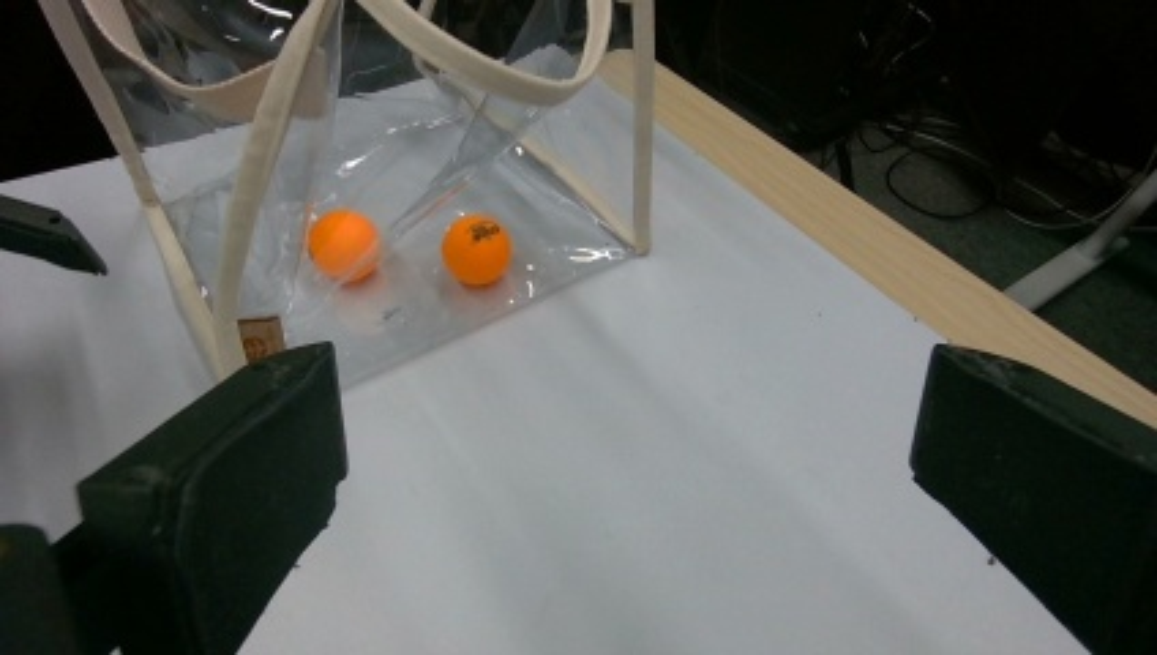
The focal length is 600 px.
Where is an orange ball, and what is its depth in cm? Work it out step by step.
Position in the image: (476, 241)
Edges: (477, 216), (477, 285)
Apparent size = 285 - 216 = 69 px
Real size: about 4.0 cm
Distance = focal length * real size / apparent size = 600 * 4.0 / 69 = 34.8 cm
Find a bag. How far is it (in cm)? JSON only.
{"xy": [391, 178], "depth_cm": 41.8}
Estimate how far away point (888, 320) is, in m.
0.36
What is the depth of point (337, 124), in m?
0.45
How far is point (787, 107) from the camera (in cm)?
158.9
